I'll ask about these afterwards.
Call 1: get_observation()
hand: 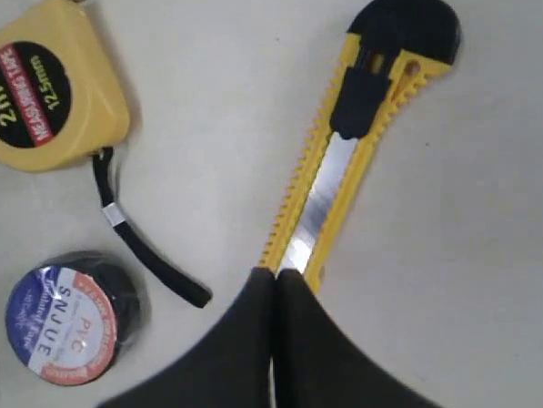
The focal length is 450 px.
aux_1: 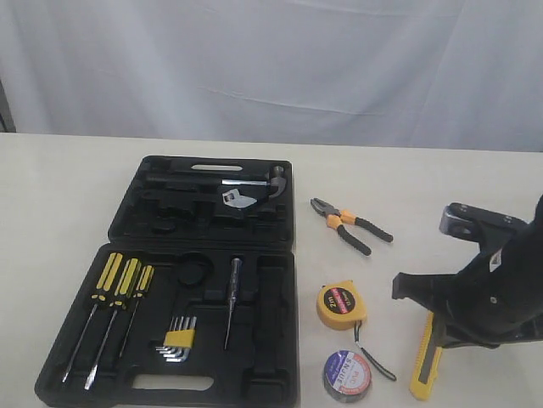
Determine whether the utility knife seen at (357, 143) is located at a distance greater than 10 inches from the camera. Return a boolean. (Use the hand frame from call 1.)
False
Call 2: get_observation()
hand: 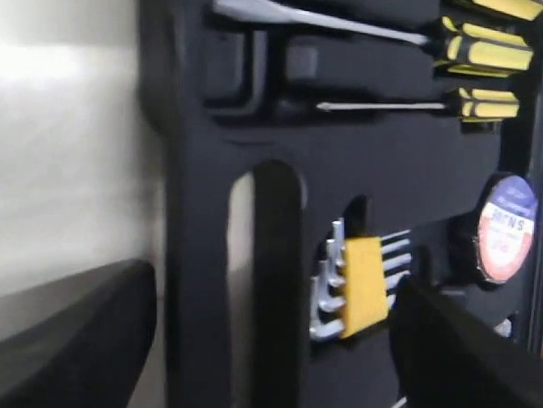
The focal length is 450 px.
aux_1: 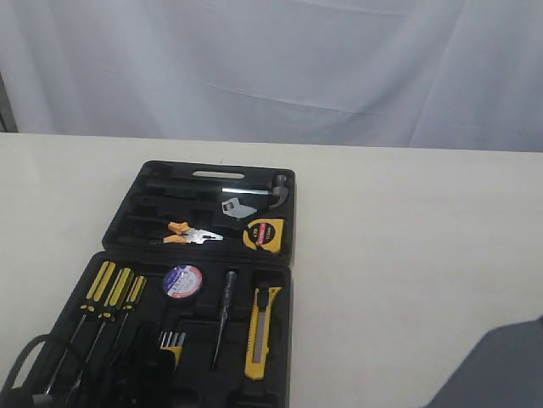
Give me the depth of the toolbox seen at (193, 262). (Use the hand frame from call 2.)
About 4.2 inches
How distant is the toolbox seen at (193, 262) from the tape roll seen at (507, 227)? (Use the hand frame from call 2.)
About 6.5 inches
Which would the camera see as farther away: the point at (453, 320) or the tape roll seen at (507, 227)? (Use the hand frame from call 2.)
The tape roll seen at (507, 227)
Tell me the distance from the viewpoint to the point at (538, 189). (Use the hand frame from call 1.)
About 6.4 inches
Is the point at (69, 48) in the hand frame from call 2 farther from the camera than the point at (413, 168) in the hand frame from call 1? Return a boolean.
False
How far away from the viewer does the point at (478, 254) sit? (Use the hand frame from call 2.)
About 8.0 inches
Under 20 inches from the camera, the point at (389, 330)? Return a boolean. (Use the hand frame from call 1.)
True
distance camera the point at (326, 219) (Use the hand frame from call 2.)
About 5.5 inches
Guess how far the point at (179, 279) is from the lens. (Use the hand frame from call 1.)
About 7.5 inches
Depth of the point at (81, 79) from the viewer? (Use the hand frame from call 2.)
About 4.4 inches
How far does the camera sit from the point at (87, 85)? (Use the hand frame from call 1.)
About 6.6 inches
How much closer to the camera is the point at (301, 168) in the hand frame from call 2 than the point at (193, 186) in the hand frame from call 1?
2.3 inches
